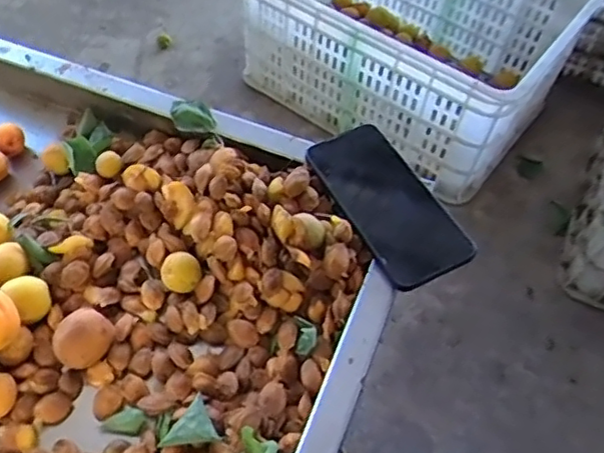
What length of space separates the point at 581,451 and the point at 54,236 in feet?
2.742

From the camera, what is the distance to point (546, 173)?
125.6cm

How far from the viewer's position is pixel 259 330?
54.3cm

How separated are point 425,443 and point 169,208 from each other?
2.023 feet

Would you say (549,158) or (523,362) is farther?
(549,158)

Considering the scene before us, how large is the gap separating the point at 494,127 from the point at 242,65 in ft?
1.882

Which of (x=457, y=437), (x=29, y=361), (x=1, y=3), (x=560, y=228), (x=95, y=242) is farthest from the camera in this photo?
(x=1, y=3)

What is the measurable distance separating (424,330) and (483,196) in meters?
0.322

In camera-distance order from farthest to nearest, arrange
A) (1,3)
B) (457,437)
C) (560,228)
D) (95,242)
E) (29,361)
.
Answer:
1. (1,3)
2. (560,228)
3. (457,437)
4. (95,242)
5. (29,361)

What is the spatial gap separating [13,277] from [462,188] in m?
0.823

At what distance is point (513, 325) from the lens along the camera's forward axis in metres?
1.092

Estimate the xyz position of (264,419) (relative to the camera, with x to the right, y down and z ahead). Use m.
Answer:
(-0.030, 0.148, 0.496)

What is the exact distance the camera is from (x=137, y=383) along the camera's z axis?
52.3 centimetres

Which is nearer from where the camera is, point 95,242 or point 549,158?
point 95,242

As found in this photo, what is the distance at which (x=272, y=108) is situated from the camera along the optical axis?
1317mm

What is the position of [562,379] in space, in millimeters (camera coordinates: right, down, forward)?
(404, 238, 1066)

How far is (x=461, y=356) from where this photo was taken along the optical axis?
1.063 metres

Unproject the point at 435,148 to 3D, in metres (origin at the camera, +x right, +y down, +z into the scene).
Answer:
(0.226, -0.136, 1.113)

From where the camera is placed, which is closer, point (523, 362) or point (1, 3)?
point (523, 362)

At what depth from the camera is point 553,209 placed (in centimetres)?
117.1

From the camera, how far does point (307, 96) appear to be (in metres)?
1.231

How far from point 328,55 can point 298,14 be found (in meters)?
0.088

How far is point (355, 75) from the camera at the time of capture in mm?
1086
